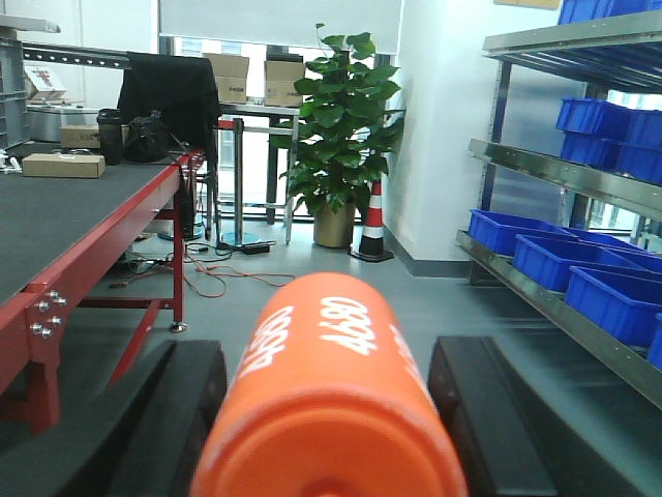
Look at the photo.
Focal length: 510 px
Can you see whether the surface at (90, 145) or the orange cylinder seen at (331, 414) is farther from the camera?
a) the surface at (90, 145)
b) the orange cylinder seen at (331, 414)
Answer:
a
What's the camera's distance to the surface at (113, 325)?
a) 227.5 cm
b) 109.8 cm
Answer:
a
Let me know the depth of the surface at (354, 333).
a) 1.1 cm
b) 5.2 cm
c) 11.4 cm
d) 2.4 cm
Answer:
c
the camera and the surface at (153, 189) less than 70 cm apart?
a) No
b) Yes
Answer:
a
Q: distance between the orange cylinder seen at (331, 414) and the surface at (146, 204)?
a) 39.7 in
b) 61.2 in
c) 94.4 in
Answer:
b
